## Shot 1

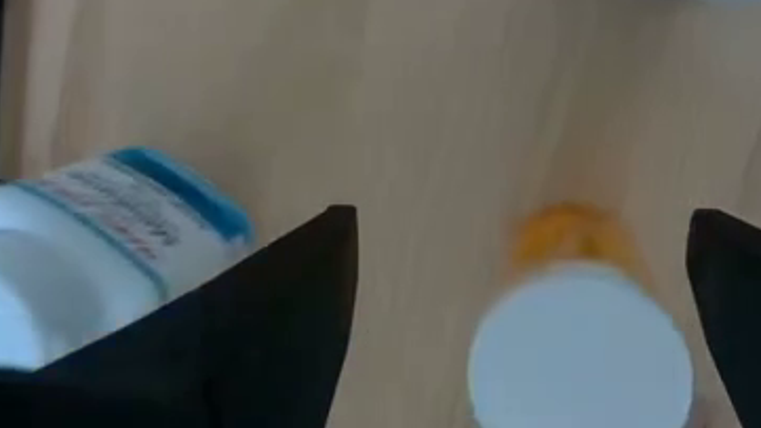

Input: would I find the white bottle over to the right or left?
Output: Left
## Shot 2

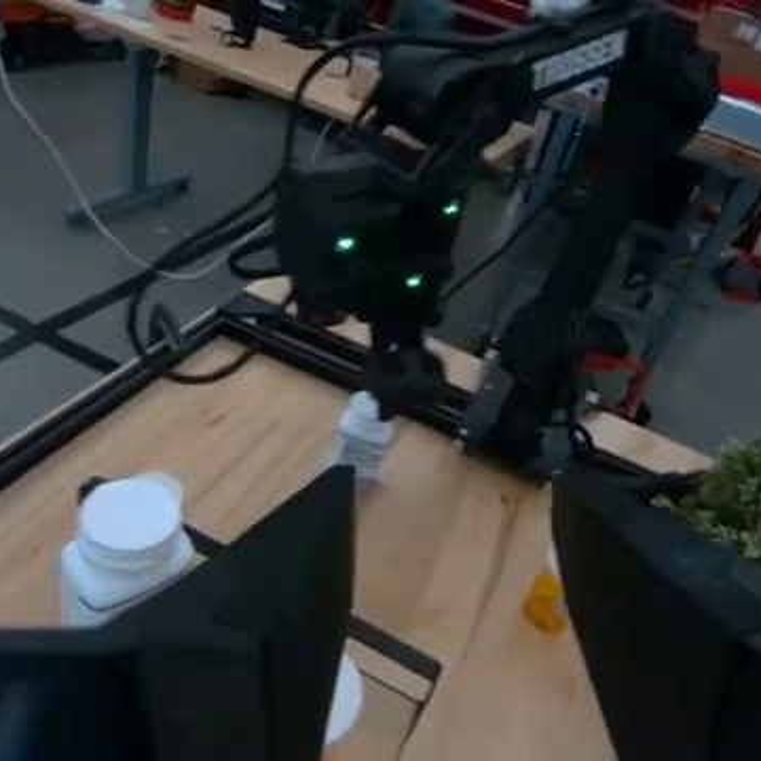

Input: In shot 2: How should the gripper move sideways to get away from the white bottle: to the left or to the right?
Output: Right
